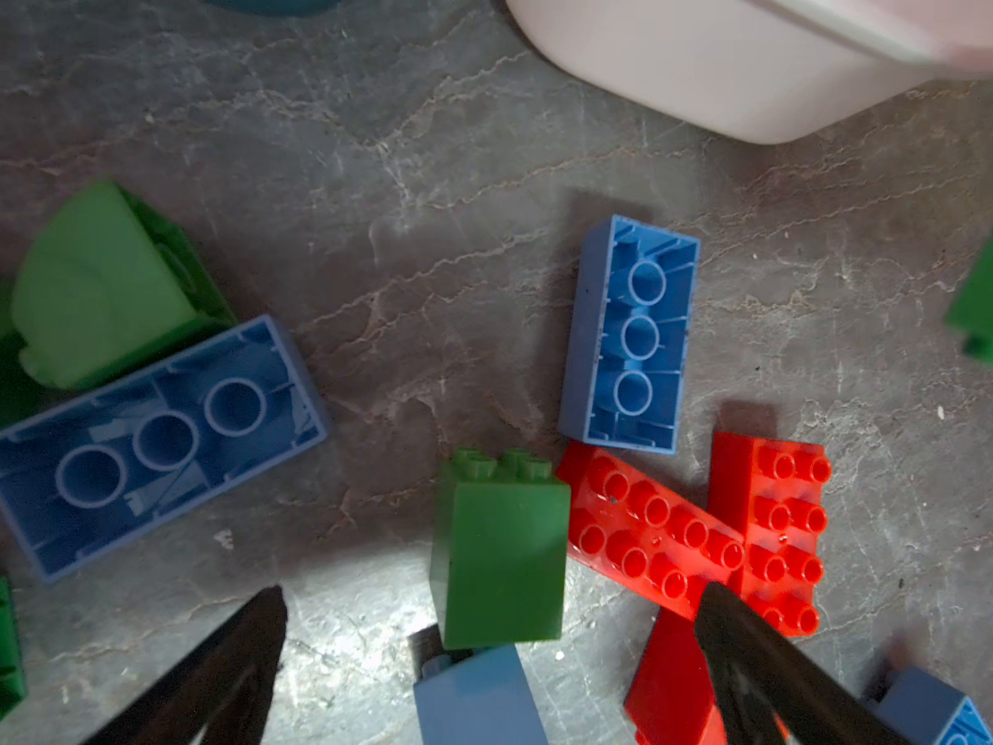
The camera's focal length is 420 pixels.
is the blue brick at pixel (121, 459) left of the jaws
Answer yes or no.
yes

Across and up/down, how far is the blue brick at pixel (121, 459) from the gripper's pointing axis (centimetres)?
8.3 left, 2.8 up

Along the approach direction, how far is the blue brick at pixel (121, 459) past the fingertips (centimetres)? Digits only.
1.6

